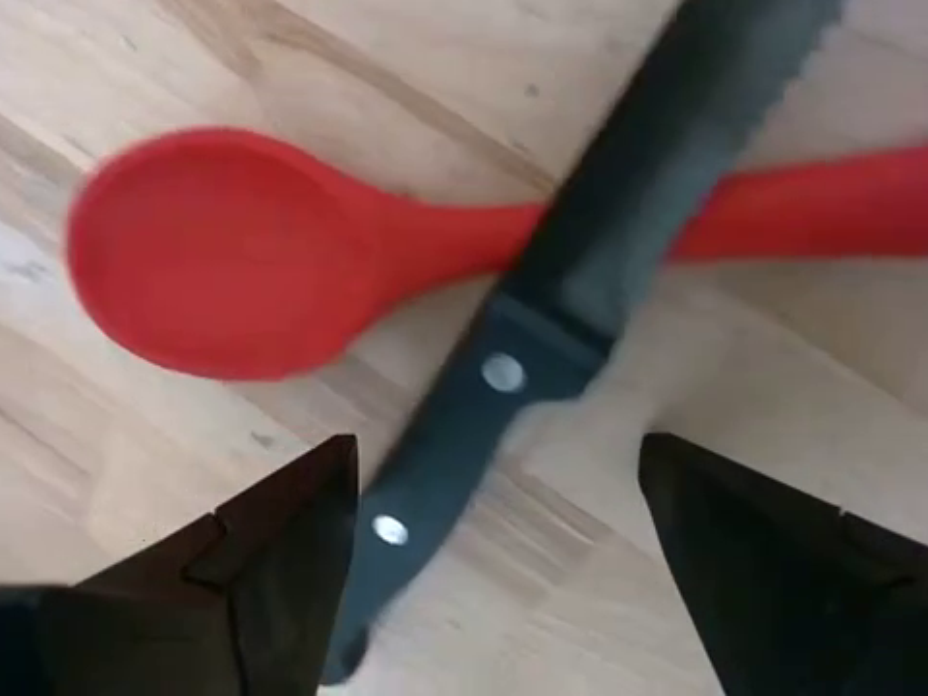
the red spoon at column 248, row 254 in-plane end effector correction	4 cm left / 4 cm up
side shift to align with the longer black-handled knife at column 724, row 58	2 cm right
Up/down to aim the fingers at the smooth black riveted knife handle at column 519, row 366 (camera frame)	up
